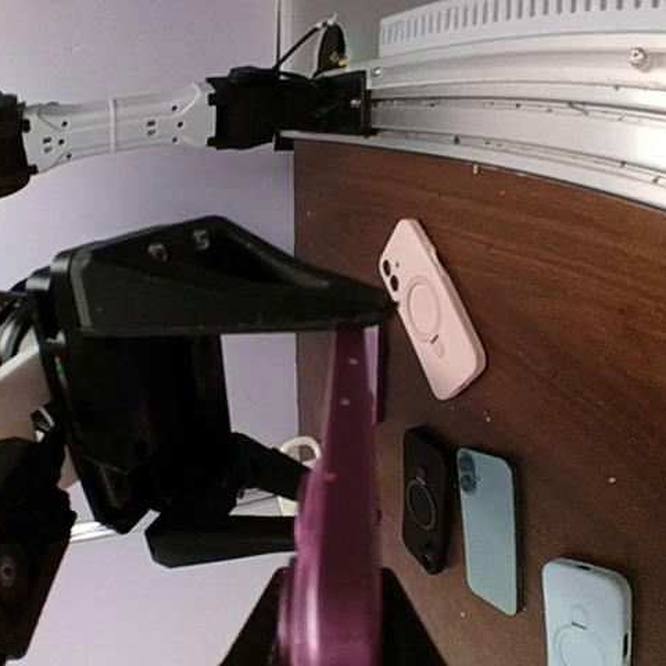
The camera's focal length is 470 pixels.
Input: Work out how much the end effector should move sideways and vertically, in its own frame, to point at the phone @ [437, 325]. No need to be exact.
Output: It's 0.08 metres to the right and 0.05 metres down in the gripper's frame.
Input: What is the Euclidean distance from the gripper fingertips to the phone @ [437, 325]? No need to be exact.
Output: I'd put it at 0.30 metres.
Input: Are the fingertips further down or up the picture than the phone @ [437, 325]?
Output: In the picture, the fingertips appear further down.
